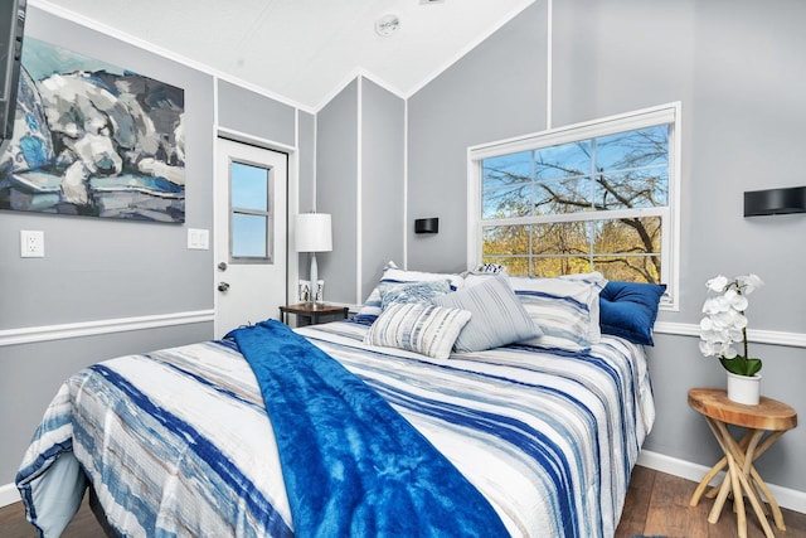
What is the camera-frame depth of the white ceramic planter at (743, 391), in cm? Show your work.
Opposite edges: (726, 389), (759, 389)
Actual size parallel to the image plane ≈ 14.9 cm
Apparent size = 759 - 726 = 33 px
Focal length ≈ 380 px
Distance = focal length × actual size / apparent size = 380 × 14.9 / 33 = 171.6 cm
